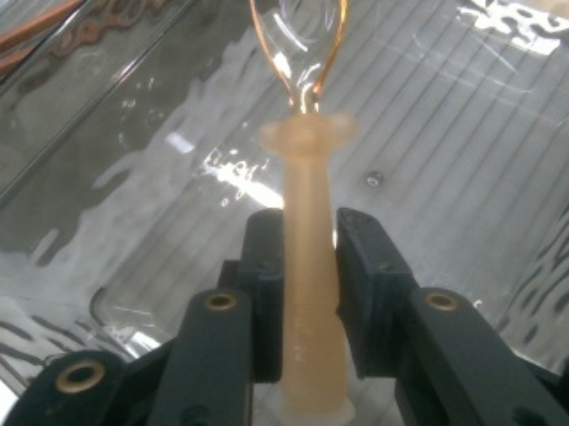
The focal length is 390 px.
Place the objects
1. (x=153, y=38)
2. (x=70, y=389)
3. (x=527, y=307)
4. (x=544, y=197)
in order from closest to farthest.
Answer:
(x=70, y=389) < (x=153, y=38) < (x=527, y=307) < (x=544, y=197)

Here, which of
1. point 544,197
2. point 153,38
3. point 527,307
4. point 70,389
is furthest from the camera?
point 544,197

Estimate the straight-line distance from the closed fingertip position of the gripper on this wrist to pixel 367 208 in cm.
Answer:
7.4

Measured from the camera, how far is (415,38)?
207 mm

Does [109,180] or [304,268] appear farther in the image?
[109,180]

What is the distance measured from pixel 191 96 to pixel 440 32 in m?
0.139

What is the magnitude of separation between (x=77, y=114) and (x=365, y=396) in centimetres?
14.6

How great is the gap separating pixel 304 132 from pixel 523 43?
0.176 metres

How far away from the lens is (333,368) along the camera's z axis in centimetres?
9.0

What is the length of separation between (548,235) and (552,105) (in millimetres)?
66

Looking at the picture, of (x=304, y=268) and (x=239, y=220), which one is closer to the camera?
(x=304, y=268)

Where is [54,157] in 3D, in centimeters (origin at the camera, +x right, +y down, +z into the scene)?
(-7.2, -1.8, 11.9)

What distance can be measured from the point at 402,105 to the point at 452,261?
3.17 inches

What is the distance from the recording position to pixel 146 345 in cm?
16.8

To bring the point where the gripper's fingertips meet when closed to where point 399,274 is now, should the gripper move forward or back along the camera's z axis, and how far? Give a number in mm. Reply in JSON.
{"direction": "back", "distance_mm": 40}

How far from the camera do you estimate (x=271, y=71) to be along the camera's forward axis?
0.662ft

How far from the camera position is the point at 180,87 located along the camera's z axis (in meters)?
0.153

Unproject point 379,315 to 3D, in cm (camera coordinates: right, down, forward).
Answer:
(1.8, 1.9, 7.3)

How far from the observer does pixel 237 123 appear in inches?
7.73

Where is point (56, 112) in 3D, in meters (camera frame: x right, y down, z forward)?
(-0.087, -0.038, 0.144)

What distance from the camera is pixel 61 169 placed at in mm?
124

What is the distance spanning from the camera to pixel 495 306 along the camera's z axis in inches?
6.38

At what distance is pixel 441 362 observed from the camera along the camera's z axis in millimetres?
56

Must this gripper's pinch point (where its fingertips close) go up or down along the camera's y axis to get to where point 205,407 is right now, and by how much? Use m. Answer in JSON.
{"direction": "down", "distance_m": 0.017}

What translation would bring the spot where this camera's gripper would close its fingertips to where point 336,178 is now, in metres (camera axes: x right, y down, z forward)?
(0.019, -0.023, 0.072)

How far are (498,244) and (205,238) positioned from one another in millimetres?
131

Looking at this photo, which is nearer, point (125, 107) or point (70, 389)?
point (70, 389)
